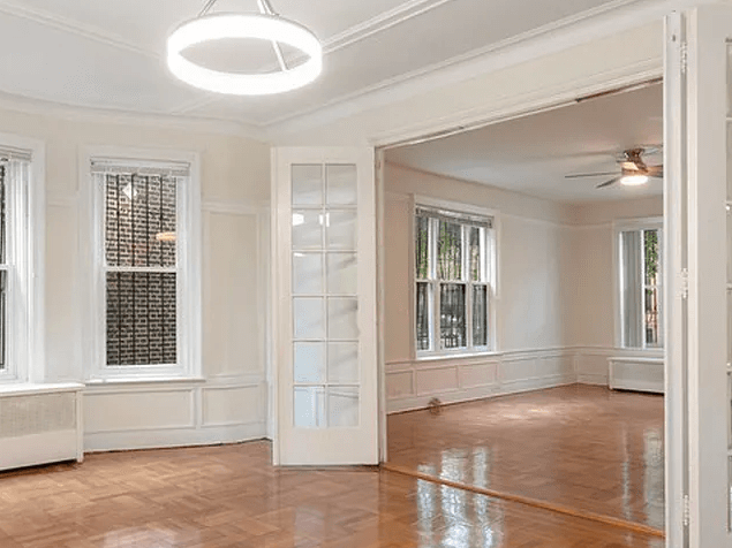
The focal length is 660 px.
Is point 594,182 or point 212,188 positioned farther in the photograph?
point 594,182

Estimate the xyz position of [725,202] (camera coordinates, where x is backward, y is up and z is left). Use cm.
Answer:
(-277, 27, -139)

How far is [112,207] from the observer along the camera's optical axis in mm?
5310

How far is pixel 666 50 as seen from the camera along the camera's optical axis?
290cm

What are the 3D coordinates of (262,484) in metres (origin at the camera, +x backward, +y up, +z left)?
(-4.19, -1.40, 0.69)

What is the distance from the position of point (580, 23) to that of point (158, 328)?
3773 mm

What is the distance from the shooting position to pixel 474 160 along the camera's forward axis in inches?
296

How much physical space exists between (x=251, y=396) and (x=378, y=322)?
5.18ft

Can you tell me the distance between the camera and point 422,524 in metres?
3.46

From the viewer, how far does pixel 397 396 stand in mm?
7484

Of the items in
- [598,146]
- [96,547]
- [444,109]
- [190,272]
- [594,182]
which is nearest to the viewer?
[96,547]

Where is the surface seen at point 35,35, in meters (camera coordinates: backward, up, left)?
(-3.82, 1.40, 1.96)

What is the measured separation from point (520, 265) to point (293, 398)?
5.49 meters

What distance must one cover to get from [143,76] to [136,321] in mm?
1969

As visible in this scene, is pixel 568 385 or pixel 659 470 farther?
pixel 568 385

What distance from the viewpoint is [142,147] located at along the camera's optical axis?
5332 mm

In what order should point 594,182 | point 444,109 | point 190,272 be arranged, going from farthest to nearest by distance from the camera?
1. point 594,182
2. point 190,272
3. point 444,109

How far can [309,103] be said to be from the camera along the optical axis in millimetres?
5256

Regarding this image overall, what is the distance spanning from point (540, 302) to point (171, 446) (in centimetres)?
620

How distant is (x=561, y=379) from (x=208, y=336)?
6.44 m

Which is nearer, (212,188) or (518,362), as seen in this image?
(212,188)

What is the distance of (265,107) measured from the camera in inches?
211

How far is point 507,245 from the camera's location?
922cm
